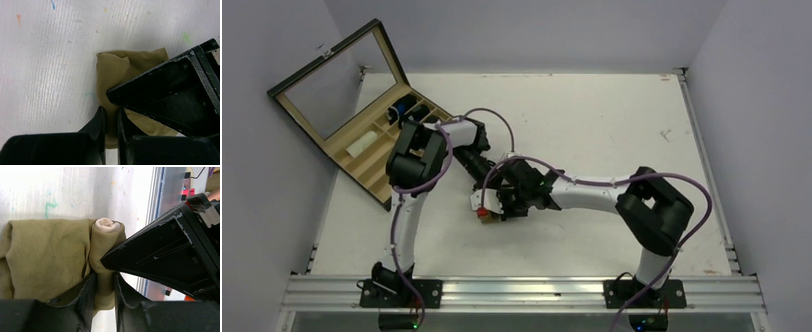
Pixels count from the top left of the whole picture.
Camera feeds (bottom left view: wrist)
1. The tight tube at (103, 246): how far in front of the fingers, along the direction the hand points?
About 6 mm.
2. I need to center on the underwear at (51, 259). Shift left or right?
Left.
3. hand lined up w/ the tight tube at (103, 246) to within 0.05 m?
Yes.
